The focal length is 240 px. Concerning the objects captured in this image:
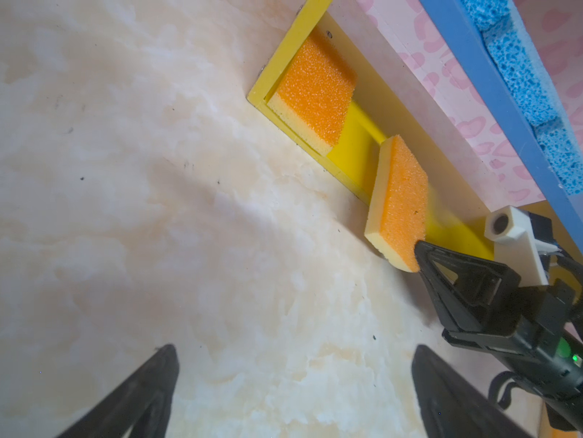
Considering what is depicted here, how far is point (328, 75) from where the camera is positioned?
24.2cm

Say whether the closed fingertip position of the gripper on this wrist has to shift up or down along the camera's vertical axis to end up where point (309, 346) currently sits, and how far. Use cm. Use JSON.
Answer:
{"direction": "down", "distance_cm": 4.3}

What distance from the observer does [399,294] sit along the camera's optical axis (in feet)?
0.894

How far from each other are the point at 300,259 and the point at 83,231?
0.469 feet

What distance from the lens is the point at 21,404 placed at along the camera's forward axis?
0.343 ft

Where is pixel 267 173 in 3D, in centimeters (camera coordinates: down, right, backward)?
(-3.6, -2.1, -21.1)

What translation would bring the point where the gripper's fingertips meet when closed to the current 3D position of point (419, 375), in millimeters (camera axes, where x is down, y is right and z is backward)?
(3, 47, 5)

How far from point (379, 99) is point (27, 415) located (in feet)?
1.316

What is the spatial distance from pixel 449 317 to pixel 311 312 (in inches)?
5.41

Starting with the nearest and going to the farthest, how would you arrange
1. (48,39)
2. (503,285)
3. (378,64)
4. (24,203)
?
(24,203), (48,39), (503,285), (378,64)

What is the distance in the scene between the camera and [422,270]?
9.25 inches

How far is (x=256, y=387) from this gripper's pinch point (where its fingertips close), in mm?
88

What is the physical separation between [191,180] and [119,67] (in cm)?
8.3

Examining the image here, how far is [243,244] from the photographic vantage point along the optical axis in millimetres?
182

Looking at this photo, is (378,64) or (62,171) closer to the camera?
(62,171)

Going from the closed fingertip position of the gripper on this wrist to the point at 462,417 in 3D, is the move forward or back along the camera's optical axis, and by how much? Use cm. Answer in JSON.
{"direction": "back", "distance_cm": 2.8}

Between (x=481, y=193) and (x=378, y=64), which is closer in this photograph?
(x=378, y=64)

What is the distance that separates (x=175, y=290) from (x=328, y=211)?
149 mm

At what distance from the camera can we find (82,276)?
126 mm

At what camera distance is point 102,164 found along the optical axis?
14.4 centimetres

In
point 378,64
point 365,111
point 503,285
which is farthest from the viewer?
point 378,64

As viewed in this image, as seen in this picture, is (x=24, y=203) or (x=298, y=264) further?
(x=298, y=264)

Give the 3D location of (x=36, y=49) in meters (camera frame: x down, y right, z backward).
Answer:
(-0.091, -0.145, -0.140)

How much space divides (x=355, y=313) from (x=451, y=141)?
449mm

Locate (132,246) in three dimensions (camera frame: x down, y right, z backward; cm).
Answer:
(1.5, -9.2, -14.2)

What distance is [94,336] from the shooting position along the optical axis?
12.3 cm

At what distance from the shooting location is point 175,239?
156mm
